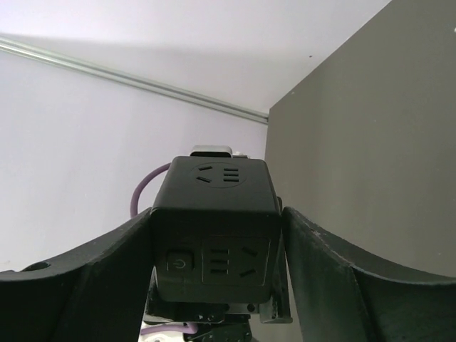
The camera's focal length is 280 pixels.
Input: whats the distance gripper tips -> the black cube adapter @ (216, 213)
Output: The fingertips are 29 millimetres from the black cube adapter @ (216, 213).
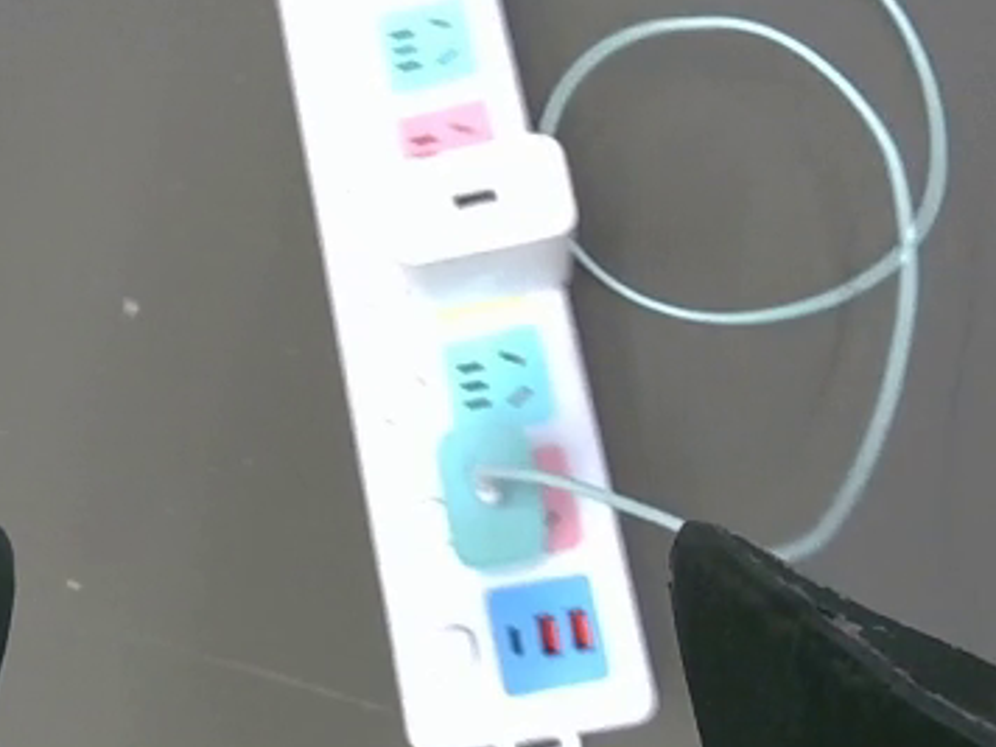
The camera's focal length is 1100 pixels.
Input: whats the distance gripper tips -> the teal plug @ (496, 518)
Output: The fingertips are 167 millimetres from the teal plug @ (496, 518).
